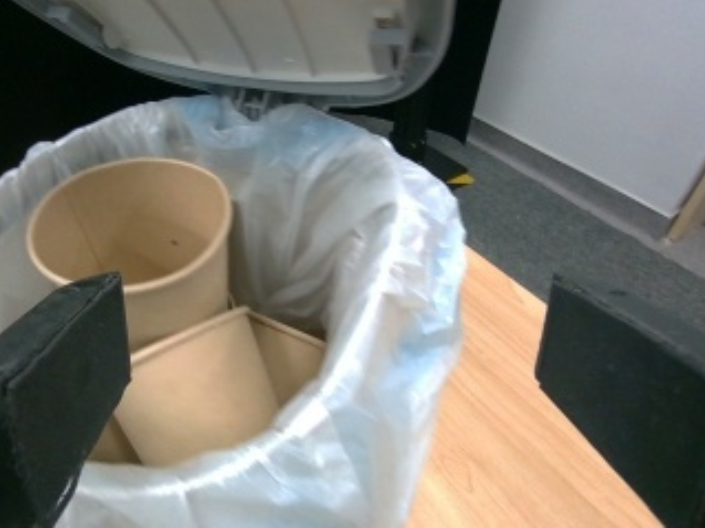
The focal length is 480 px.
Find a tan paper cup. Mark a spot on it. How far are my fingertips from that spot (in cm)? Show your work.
Where the fingertips would meet: at (328, 290), depth ≈ 11.2 cm
Tan paper cup: at (200, 403), depth ≈ 18.3 cm
Ahead = object depth - fingertip depth = 18.3 - 11.2 = 7.1 cm
Right of the fingertips ≈ -4.3 cm
Down from the fingertips ≈ 4.7 cm
Straight-line distance = √(ahead² + right² + down²) = √(7.1² + (-4.3)² + 4.7²) = 9.5 cm
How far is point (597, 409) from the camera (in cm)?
8.0
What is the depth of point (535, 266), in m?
1.306
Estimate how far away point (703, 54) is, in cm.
109.4
